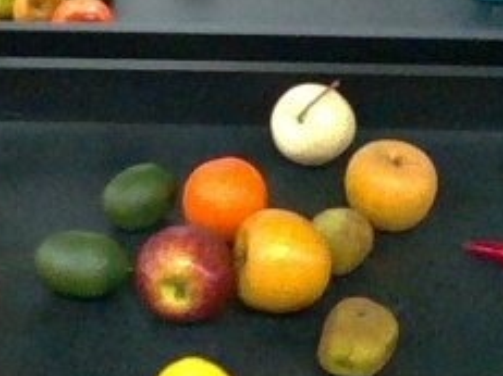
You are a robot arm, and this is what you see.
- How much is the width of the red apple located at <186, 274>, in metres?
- 0.079 metres
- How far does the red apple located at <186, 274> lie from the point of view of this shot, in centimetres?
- 68.2 centimetres
